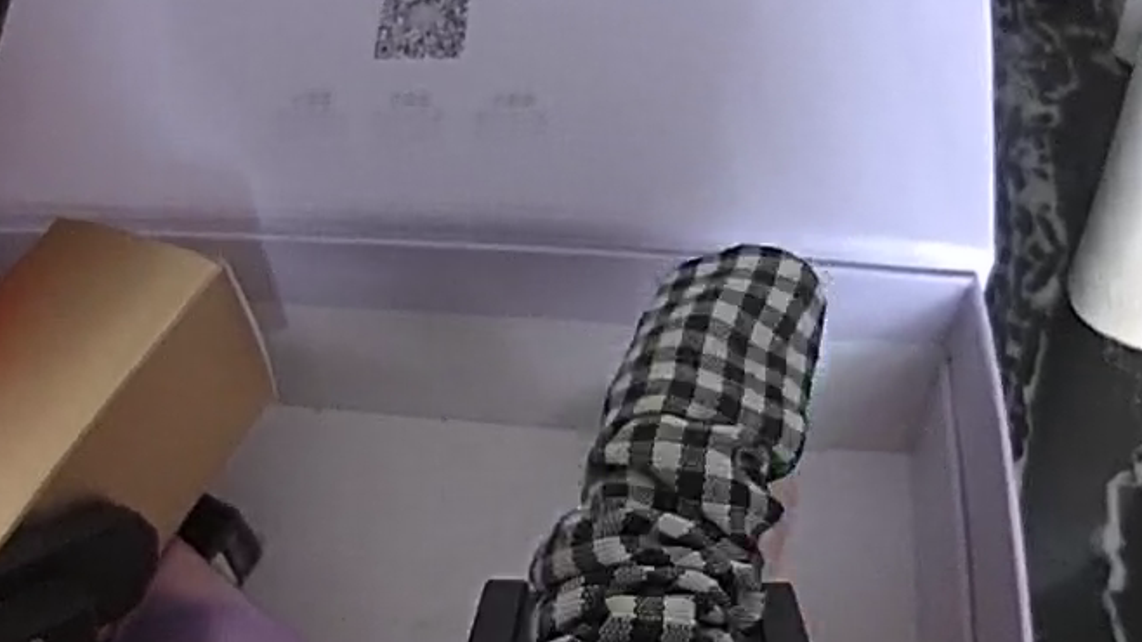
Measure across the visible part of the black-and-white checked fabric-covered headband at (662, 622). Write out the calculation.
Actual size ~ 2.4 cm
Edges: (526, 615), (757, 628)
Apparent size = sqrt((757 - 526)**2 + (628 - 615)**2) = 231 px
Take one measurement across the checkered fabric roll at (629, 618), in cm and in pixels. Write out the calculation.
Actual size ~ 2.4 cm
Edges: (529, 610), (755, 630)
Apparent size = sqrt((755 - 529)**2 + (630 - 610)**2) = 227 px
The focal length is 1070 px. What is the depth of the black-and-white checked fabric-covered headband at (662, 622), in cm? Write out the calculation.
Distance from the camera = focal length * actual size / apparent size = 1070 * 2.4 / 231 = 11.1 cm
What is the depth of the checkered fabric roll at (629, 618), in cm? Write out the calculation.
Distance from the camera = focal length * actual size / apparent size = 1070 * 2.4 / 227 = 11.3 cm
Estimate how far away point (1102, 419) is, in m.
0.24
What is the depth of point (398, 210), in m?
0.20
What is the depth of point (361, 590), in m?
0.21
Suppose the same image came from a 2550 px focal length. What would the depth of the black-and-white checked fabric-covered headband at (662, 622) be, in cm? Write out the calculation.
Distance from the camera = focal length * actual size / apparent size = 2550 * 2.4 / 231 = 26.5 cm
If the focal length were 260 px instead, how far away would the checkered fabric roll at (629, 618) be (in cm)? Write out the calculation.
Distance from the camera = focal length * actual size / apparent size = 260 * 2.4 / 227 = 2.7 cm
